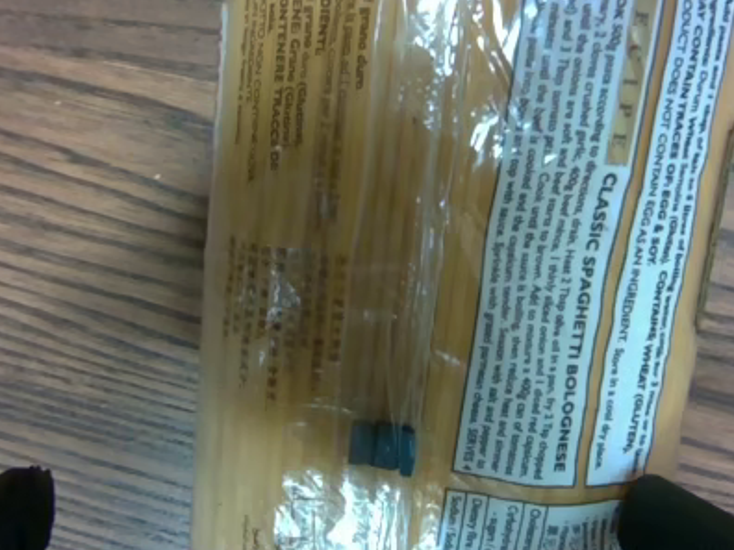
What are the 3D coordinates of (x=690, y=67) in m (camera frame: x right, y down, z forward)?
(0.044, -0.028, 0.084)

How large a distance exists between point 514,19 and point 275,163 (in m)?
0.04

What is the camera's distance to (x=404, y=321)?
0.09 m

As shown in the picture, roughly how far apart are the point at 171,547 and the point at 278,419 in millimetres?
64

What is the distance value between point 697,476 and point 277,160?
4.12 inches

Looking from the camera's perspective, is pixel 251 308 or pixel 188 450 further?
pixel 188 450

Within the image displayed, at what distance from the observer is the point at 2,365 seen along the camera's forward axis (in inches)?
5.15

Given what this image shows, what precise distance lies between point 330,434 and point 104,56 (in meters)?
0.09

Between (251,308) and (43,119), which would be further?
(43,119)

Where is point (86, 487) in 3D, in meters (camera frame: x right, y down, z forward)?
(-0.065, 0.049, 0.134)

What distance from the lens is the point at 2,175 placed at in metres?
0.12

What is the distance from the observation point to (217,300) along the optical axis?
99 mm

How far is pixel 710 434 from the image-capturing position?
12.2 cm

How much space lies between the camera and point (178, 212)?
0.403 ft

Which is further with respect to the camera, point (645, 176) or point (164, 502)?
point (164, 502)

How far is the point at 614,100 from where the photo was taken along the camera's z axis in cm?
8.2

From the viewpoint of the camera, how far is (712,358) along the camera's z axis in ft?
0.39

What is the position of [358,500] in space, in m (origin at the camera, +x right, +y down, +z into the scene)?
(-0.001, 0.035, 0.093)

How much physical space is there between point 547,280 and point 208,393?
5.9cm

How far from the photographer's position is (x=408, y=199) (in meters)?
0.09
